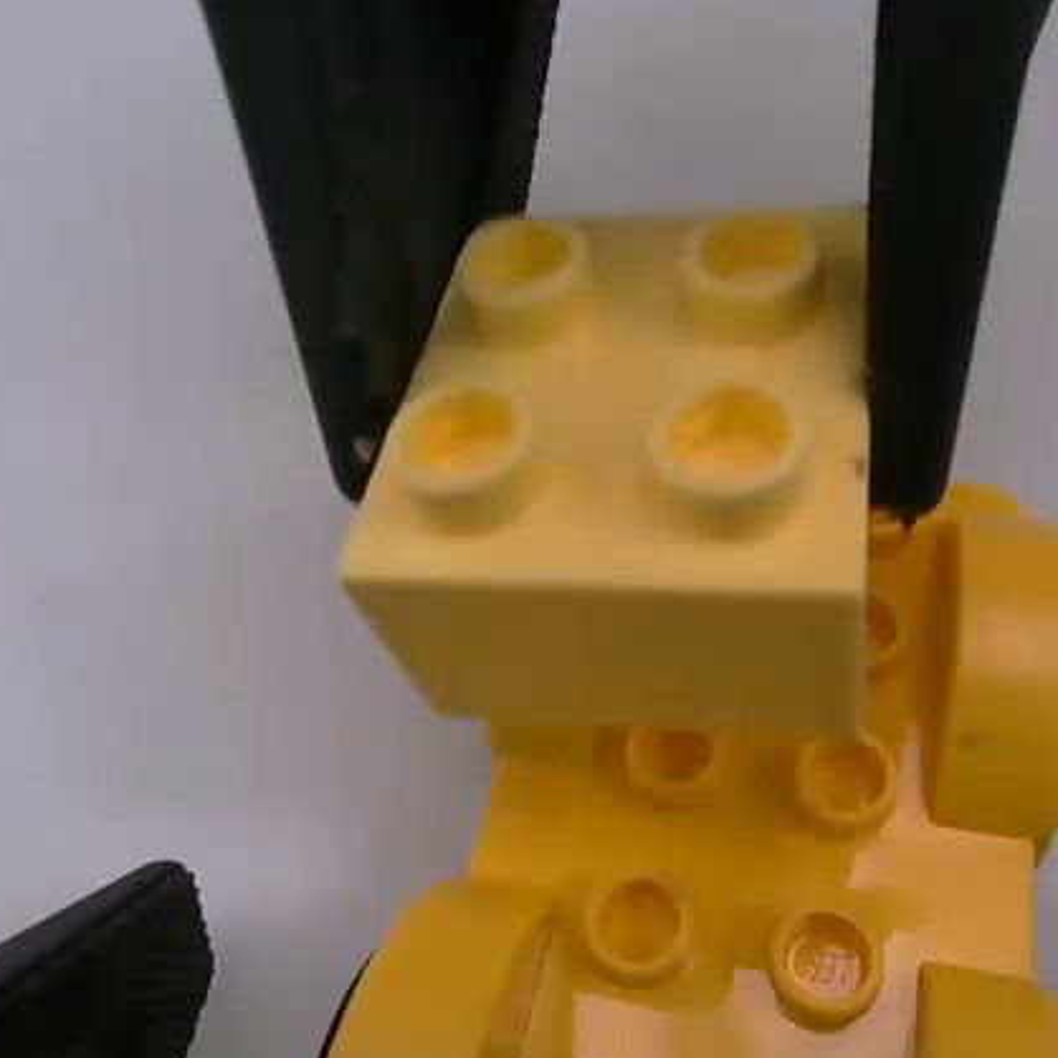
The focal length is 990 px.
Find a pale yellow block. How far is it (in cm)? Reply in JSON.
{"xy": [603, 656], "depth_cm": 6.5}
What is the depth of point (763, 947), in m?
0.08
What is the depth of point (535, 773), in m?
0.09
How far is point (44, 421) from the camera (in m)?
0.16
